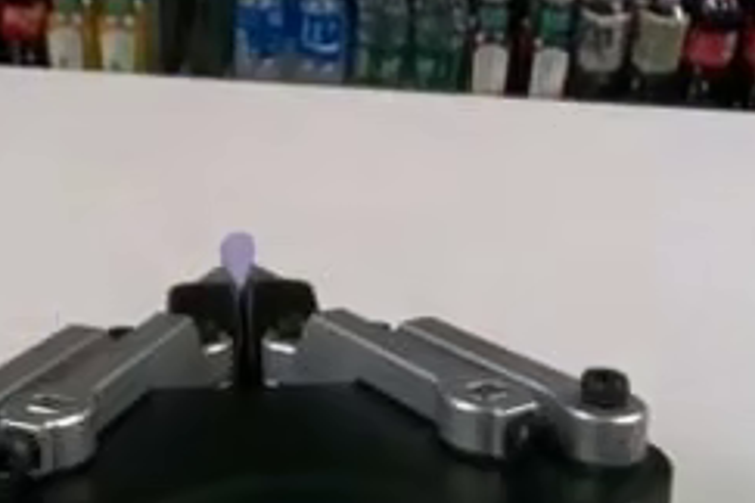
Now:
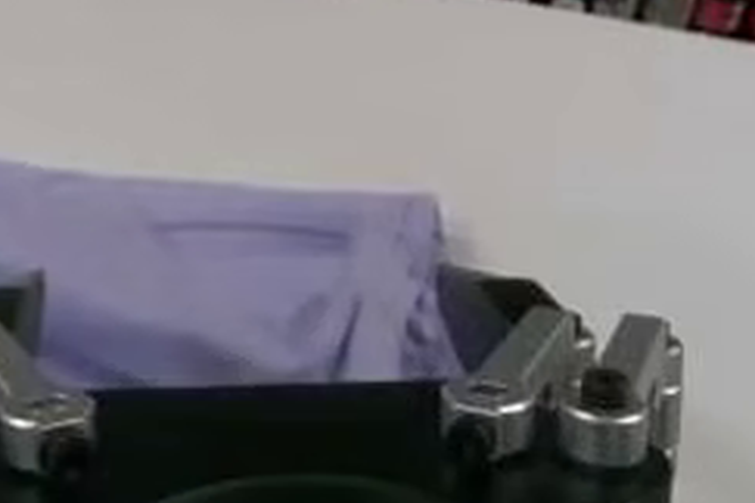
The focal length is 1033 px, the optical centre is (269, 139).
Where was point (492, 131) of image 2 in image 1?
[475, 276]
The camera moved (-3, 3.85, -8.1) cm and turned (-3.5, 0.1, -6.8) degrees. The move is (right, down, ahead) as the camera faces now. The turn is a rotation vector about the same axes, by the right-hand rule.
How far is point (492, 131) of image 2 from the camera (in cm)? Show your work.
Match in image 1: (475, 276)
Lens distortion: small
Without the rotation = (475, 276) rotated by (3.5, -0.1, 6.8) degrees = (458, 235)
Disparity in y = 235 - 131 = 104 px
Pixels from centre = 235 - 139 = 96 px
Depth = (focal length * move down - pixels from centre * move ahead) / disparity = (1033 * 3.85 - 96 * (-8.1)) / 104 = (3977.05 - (-777.6)) / 104 = 4754.65 / 104 = 45.7 cm
